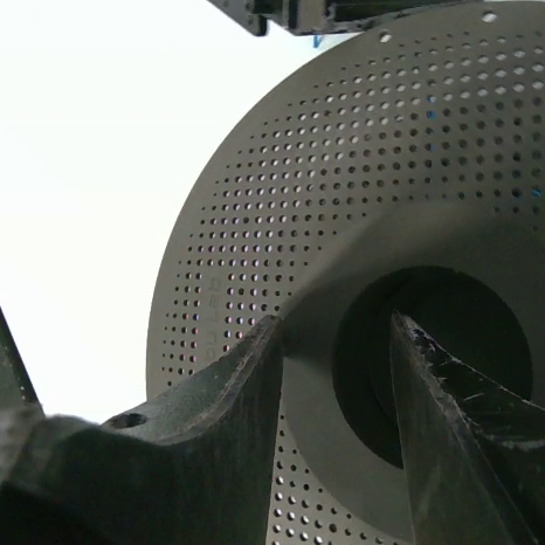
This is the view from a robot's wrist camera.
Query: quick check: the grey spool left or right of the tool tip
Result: right
